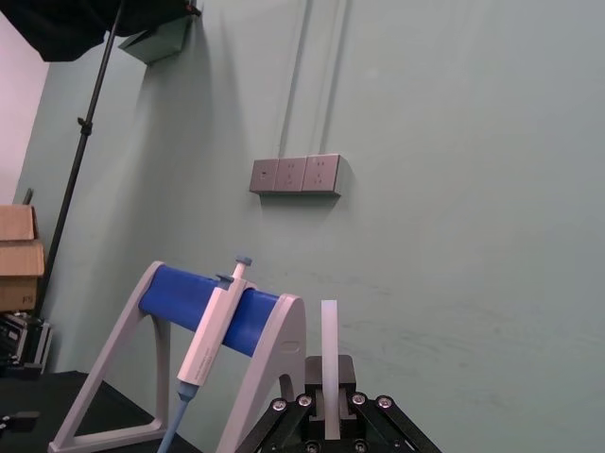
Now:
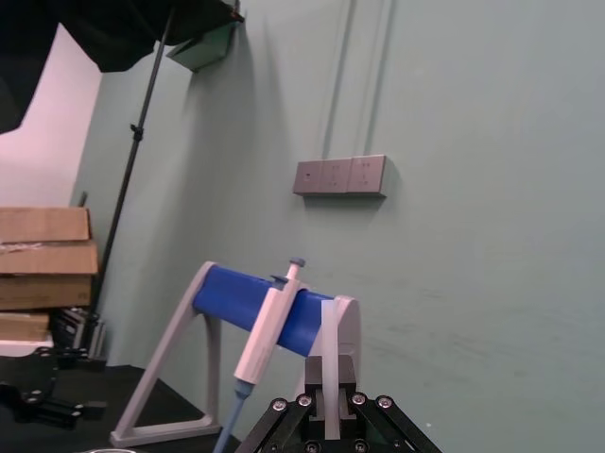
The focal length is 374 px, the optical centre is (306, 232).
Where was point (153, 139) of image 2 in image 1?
[103, 134]
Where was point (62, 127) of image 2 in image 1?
[3, 119]
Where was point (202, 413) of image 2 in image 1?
[152, 418]
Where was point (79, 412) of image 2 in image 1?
[5, 425]
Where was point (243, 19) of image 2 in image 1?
[200, 13]
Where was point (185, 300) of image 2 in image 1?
[132, 301]
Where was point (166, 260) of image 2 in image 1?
[119, 260]
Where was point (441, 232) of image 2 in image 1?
[392, 230]
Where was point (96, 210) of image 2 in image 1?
[42, 209]
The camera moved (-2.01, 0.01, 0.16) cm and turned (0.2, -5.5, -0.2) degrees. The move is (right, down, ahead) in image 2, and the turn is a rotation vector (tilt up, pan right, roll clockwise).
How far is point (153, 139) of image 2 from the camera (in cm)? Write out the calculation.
Same point in image 1: (103, 134)
Lens distortion: small
Without the rotation = (103, 134) rotated by (-0.2, 5.5, 0.2) degrees = (148, 139)
Parallax in x = 148 − 153 = -5 px, too small to triangulate
Depth by eye ≈ 173.9 cm
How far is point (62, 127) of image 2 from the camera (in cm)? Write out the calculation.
Same point in image 1: (3, 119)
Lens distortion: small
Without the rotation = (3, 119) rotated by (-0.2, 5.5, 0.2) degrees = (59, 127)
Parallax in x = 59 − 62 = -3 px, too small to triangulate
Depth by eye ≈ 232.8 cm
